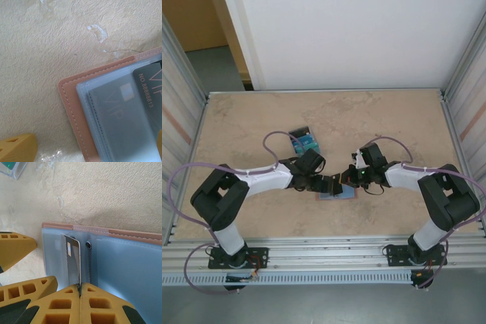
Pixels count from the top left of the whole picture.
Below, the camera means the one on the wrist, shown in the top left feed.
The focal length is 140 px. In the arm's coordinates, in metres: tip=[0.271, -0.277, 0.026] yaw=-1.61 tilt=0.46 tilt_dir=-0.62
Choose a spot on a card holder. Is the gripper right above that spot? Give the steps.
Card holder: pixel (70, 108)
Where the gripper would land: (94, 135)
Offset right in the picture: about -0.015 m
Offset up in the picture: about 0.017 m
Picture right, in the arm's axes = (cos(yaw), sin(yaw)) = (cos(-1.61), sin(-1.61)) = (-0.039, -0.999)
Picture up, in the arm's axes = (-sin(yaw), cos(yaw)) = (0.999, -0.039)
Move = offset right * picture right + offset up * picture up = -0.015 * (-0.039, -0.999) + 0.017 * (0.999, -0.039) = (0.018, 0.014) m
Target = tip + move = (0.271, -0.277) + (0.018, 0.014) = (0.289, -0.263) m
Length of the move = sqrt(0.018^2 + 0.014^2) = 0.023 m
Lined up (within 0.02 m)? 0.023 >= 0.02, so no
